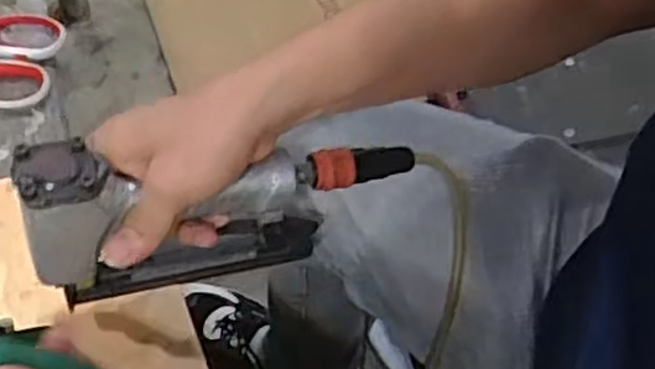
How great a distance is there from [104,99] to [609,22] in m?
0.957

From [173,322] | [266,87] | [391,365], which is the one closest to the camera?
[266,87]

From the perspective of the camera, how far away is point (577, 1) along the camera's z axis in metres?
0.462

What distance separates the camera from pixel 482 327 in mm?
578

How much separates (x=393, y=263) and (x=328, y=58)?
19.8 centimetres

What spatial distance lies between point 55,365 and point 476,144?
350 millimetres

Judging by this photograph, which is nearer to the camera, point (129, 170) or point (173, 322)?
point (129, 170)

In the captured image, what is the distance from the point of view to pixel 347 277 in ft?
2.125

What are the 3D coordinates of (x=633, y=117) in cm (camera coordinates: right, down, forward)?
(49.7, -10.9, 131.0)

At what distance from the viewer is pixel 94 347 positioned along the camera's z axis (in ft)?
1.790

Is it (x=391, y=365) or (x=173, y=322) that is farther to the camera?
(x=391, y=365)

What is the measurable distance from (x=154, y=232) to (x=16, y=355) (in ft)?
0.339

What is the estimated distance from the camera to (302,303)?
795mm

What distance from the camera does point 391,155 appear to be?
545 millimetres

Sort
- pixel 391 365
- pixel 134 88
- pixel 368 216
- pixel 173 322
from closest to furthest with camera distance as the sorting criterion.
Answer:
pixel 173 322 < pixel 368 216 < pixel 391 365 < pixel 134 88

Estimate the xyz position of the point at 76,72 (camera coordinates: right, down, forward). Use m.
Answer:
(-0.430, -0.192, 1.335)

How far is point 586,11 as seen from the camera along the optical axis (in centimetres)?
46.7

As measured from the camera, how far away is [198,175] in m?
0.442

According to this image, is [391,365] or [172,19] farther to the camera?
[172,19]

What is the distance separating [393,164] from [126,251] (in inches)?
7.54

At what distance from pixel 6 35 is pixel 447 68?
1.390 feet

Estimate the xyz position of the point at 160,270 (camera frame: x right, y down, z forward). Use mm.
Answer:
(-115, 59, 535)

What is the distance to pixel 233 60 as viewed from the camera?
134.8cm
